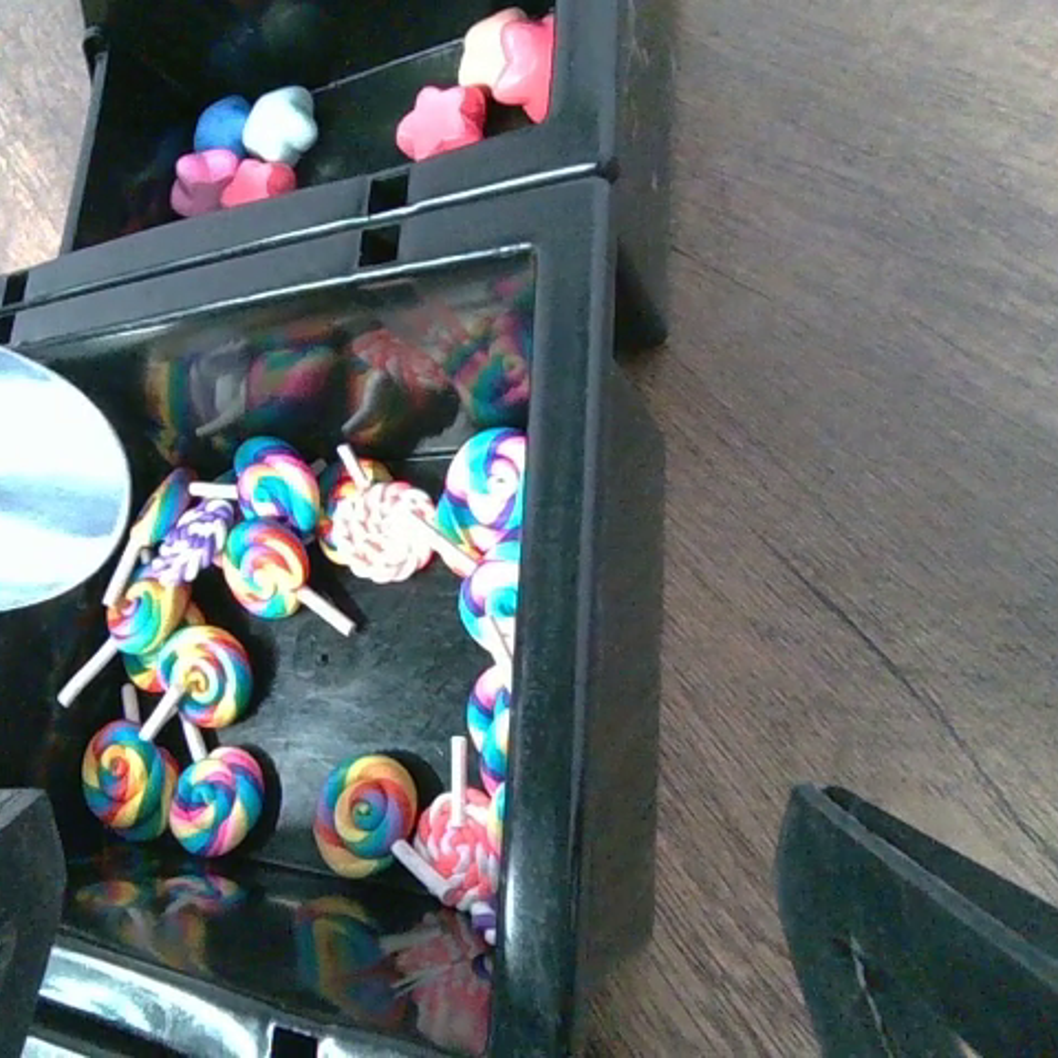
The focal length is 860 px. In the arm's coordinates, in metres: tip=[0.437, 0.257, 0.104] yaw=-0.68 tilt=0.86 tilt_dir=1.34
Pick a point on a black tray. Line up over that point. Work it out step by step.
Black tray: at (219, 979)
Where the gripper would land: (615, 829)
Gap right in the picture ≈ -0.037 m
Gap up in the picture ≈ -0.020 m
Picture right, in the arm's axes = (cos(yaw), sin(yaw)) = (cos(-0.68), sin(-0.68)) = (0.778, -0.629)
Picture up, in the arm's axes = (-sin(yaw), cos(yaw)) = (0.629, 0.778)
Move = gap right × picture right + gap up × picture up = -0.037 × (0.778, -0.629) + (-0.020) × (0.629, 0.778) = (-0.041, 0.008) m
New position = tip + move = (0.437, 0.257) + (-0.041, 0.008) = (0.396, 0.265) m
Distance to move = √((-0.041)² + 0.008²) = 0.042 m
Lined up before the move (within 0.02 m)? 0.042 ≥ 0.02, so no
